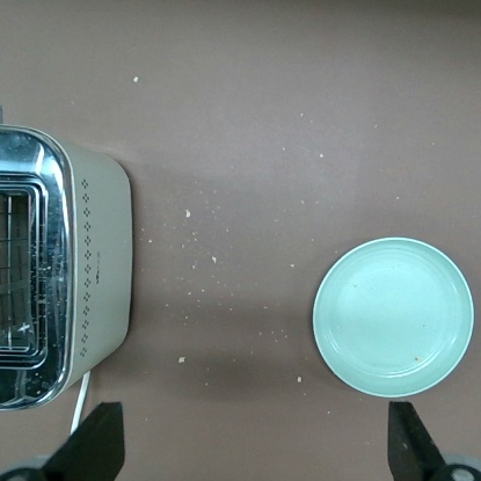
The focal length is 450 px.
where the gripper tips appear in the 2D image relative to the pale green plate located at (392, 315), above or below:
below
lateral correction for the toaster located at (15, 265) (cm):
left by 23.6
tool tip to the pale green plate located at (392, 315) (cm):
42.9
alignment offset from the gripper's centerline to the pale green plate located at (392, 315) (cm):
right by 14.4; down by 6.7
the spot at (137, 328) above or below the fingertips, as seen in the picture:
above
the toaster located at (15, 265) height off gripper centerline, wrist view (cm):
up by 1.8
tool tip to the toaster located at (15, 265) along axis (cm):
24.4
